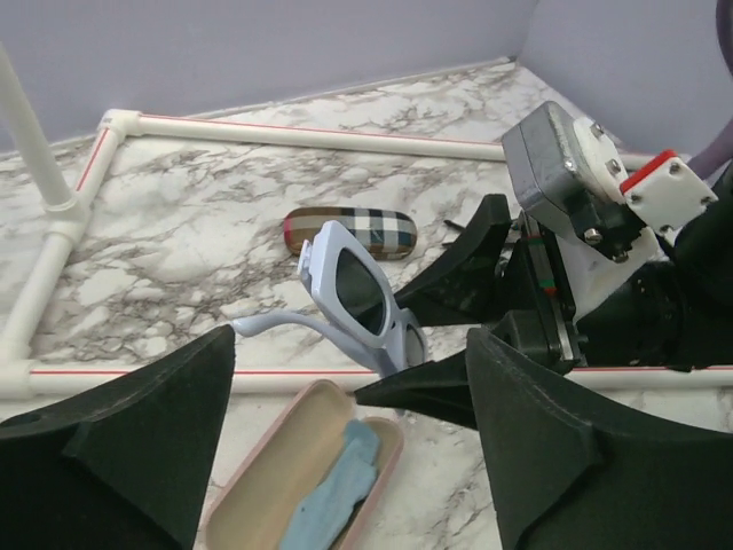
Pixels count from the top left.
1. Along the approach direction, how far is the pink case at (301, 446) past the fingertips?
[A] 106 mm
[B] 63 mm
B
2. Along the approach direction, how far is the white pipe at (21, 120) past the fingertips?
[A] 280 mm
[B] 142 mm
A
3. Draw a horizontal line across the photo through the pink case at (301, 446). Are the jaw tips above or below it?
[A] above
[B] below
A
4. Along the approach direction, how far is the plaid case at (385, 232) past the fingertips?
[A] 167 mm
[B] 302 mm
B
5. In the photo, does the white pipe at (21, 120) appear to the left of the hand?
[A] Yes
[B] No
A
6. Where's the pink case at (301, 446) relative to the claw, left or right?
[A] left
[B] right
A
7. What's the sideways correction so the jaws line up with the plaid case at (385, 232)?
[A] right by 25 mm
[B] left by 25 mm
A
